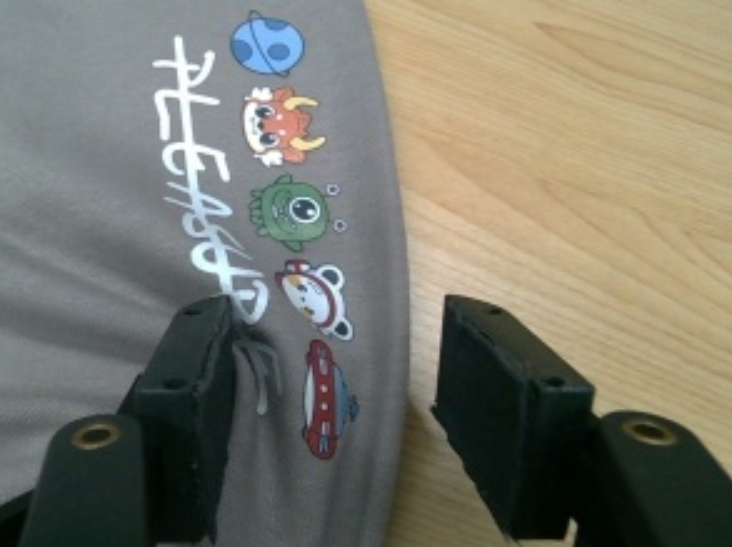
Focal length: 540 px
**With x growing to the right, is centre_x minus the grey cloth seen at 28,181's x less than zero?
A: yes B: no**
B

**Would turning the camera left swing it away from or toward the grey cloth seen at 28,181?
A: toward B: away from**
A

